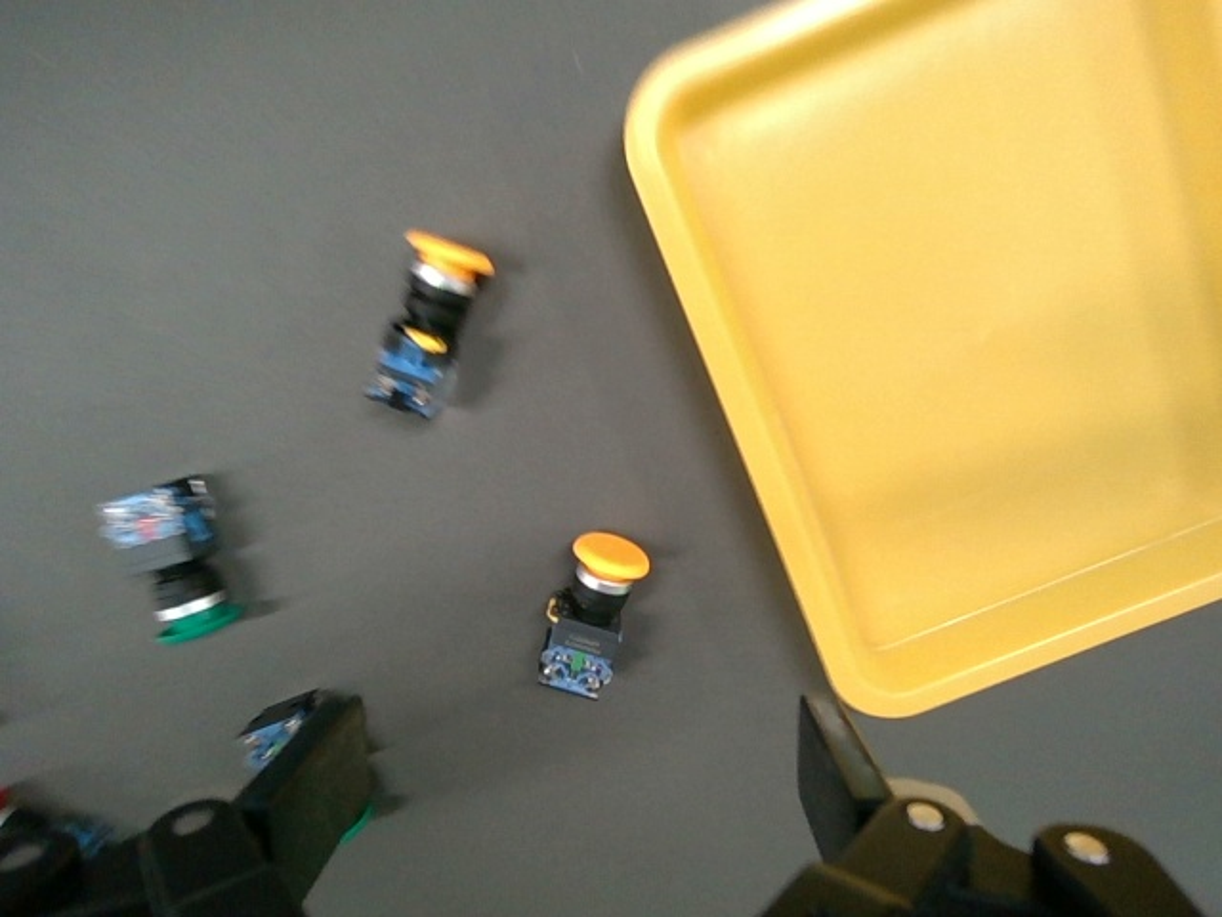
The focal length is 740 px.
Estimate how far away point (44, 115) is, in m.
0.339
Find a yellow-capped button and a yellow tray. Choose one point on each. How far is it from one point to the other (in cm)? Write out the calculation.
Yellow-capped button: pixel (608, 554), depth ≈ 36.5 cm
Yellow tray: pixel (936, 218), depth ≈ 34.9 cm
Gap across the image ≈ 22.4 cm
Depth gap = 36.5 - 34.9 = 1.6 cm
Straight-line distance = √(gap across the image² + depth gap²) = √(22.4² + 1.6²) = 22.5 cm
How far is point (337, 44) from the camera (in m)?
0.333
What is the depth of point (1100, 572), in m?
0.388
